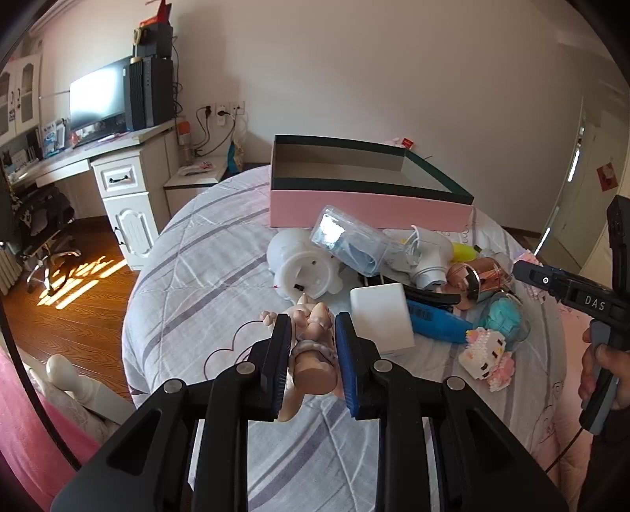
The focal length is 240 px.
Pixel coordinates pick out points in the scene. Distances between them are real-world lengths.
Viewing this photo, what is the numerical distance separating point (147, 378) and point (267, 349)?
0.390 feet

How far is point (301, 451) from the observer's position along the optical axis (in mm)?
101

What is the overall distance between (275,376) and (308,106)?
1419mm

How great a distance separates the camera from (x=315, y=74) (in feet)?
3.457

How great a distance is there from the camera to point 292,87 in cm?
108.9

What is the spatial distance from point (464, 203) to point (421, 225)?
7.5cm

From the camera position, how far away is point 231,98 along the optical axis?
3.553 ft

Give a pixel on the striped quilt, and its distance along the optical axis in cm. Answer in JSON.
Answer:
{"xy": [205, 284], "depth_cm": 18.9}

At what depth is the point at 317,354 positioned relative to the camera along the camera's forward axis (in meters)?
0.096

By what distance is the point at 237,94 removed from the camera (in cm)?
107.3

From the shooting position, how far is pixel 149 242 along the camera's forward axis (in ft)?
3.312

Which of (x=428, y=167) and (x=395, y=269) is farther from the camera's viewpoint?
(x=428, y=167)

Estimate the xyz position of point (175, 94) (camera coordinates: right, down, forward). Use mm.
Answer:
(-763, -936, 986)

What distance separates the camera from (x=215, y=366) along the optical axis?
13.6 cm

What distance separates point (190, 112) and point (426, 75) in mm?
1436

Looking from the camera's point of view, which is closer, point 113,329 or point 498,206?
point 113,329

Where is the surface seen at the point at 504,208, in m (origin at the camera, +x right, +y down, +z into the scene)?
(1.896, -0.485, 1.756)

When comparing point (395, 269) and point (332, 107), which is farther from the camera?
point (332, 107)
